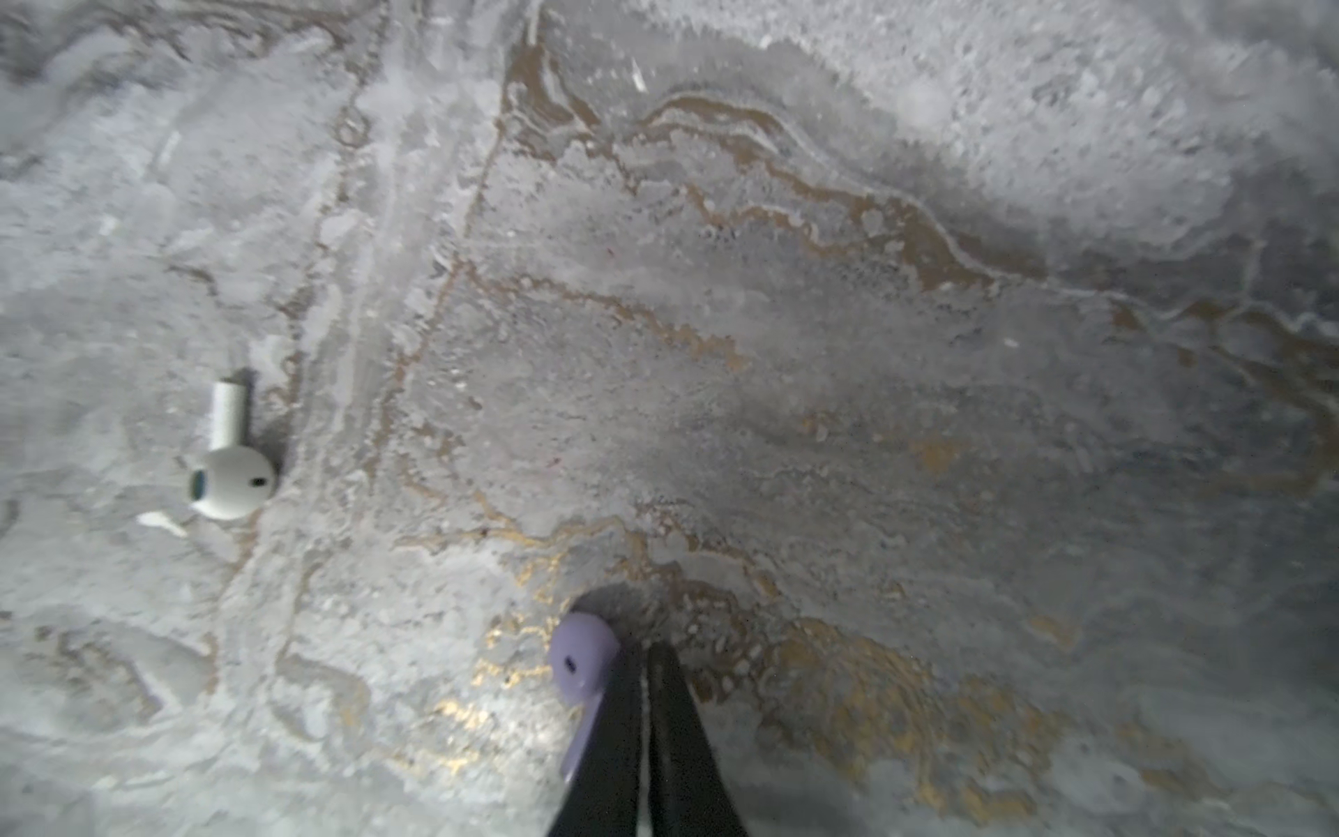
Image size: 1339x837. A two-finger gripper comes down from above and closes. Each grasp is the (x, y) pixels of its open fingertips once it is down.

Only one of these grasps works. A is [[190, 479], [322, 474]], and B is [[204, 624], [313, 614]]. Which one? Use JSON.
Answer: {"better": "A", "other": "misses"}

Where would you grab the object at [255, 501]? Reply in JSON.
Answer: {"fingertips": [[167, 511], [345, 444]]}

